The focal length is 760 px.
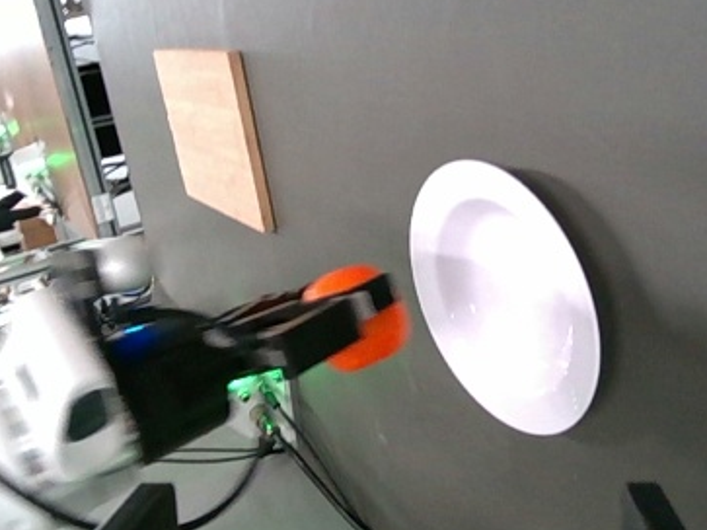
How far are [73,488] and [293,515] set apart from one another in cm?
76.9

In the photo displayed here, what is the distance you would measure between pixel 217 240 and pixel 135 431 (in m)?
0.892

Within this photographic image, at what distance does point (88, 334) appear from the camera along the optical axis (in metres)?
0.393

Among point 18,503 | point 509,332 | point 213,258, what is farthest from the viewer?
point 213,258

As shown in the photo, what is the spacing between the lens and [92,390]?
0.369 metres

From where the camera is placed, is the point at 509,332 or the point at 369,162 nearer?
the point at 509,332

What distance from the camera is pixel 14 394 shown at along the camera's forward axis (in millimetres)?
372

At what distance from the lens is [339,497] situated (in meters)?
1.117

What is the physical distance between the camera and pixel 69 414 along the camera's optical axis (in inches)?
14.34

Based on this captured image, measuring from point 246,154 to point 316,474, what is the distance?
0.496 m

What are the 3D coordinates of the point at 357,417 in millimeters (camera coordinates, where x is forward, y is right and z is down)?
(973, 7, 194)

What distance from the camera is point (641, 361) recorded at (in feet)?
1.617

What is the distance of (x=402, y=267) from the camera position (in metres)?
0.749

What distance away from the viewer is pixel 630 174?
0.453m

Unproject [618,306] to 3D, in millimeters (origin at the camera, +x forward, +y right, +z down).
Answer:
(497, 180, 28)

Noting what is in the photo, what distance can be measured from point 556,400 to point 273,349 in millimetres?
235

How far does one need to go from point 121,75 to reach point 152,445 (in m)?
1.209

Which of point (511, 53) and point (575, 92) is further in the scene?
point (511, 53)

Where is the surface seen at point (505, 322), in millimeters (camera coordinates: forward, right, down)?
(605, 124, 46)

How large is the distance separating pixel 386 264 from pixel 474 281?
163 millimetres

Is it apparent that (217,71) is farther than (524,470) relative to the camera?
Yes

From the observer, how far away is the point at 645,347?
486 mm

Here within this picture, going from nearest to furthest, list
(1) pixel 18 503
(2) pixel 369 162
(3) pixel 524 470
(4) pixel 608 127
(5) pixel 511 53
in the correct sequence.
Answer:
1. (1) pixel 18 503
2. (4) pixel 608 127
3. (5) pixel 511 53
4. (3) pixel 524 470
5. (2) pixel 369 162
